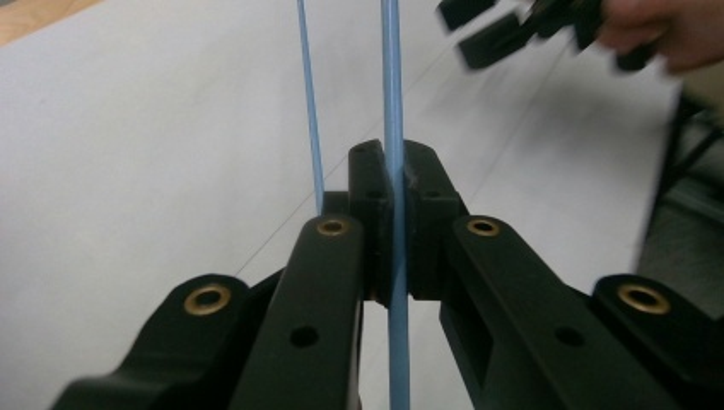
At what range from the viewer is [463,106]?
31.2cm

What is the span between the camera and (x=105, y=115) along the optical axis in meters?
0.278

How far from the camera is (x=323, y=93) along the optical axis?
30.9 cm

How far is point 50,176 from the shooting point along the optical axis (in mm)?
246

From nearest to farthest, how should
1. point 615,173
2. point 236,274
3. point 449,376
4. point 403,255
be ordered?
1. point 403,255
2. point 449,376
3. point 236,274
4. point 615,173

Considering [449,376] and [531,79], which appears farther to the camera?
[531,79]

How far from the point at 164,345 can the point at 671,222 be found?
1.351m

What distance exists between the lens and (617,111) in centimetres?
32.2

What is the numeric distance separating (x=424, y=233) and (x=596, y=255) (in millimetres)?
213

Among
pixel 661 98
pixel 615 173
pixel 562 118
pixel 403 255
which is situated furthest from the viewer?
pixel 661 98

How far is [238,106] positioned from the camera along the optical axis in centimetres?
29.4

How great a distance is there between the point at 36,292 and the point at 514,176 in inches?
12.22

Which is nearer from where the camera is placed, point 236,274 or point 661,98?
point 236,274

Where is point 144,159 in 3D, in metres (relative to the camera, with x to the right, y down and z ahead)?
(-0.153, -0.032, 0.259)

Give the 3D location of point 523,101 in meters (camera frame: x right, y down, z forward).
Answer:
(0.140, -0.090, 0.321)

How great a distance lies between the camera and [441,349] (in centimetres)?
20.5

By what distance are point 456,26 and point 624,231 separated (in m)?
0.192

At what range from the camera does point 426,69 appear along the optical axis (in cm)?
33.5

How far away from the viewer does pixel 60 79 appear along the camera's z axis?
0.968ft

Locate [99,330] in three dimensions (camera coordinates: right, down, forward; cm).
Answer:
(-14.0, 6.7, 19.6)

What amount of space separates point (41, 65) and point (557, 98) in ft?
1.434

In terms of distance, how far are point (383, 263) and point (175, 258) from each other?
7.01 inches
